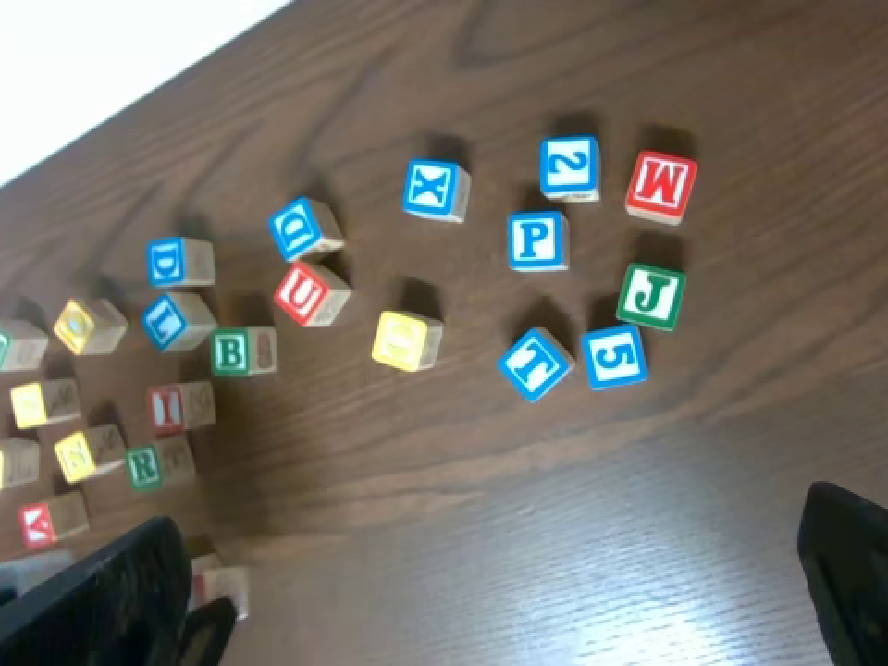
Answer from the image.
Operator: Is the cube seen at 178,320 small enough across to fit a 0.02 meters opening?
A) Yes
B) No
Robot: B
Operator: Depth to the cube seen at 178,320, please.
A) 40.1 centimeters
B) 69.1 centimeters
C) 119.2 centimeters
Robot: A
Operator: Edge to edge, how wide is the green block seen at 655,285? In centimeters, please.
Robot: 3.0 centimeters
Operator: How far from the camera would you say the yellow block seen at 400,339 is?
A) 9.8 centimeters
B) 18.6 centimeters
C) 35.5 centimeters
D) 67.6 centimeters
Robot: C
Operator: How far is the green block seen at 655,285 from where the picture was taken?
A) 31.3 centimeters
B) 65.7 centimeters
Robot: A
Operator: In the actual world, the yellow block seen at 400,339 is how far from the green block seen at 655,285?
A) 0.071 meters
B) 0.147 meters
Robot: B
